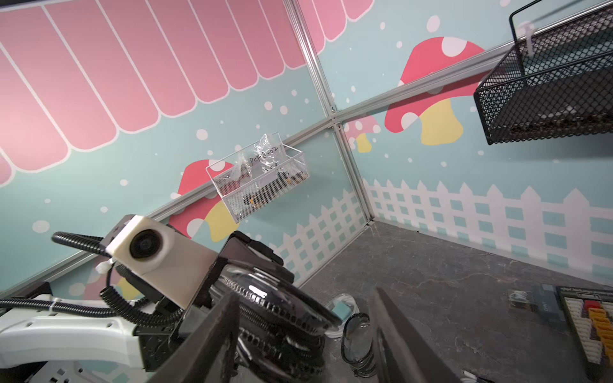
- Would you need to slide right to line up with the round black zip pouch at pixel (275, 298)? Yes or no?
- No
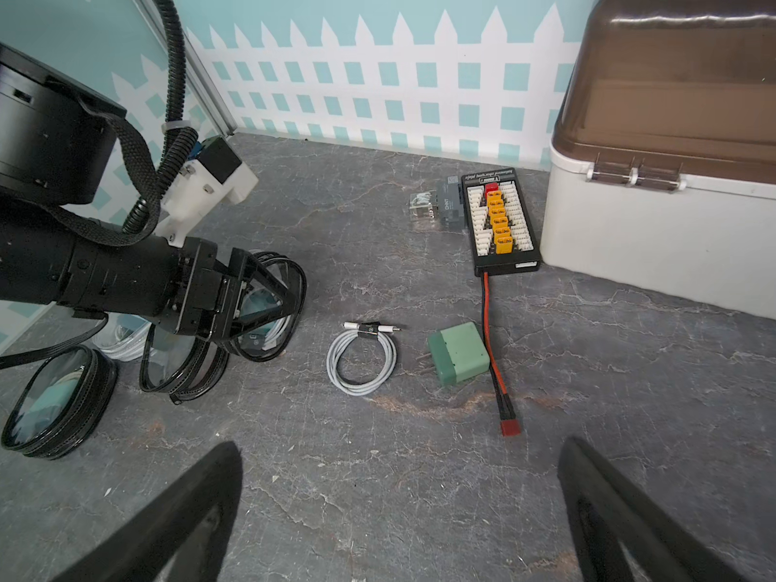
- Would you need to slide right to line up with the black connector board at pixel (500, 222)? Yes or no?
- Yes
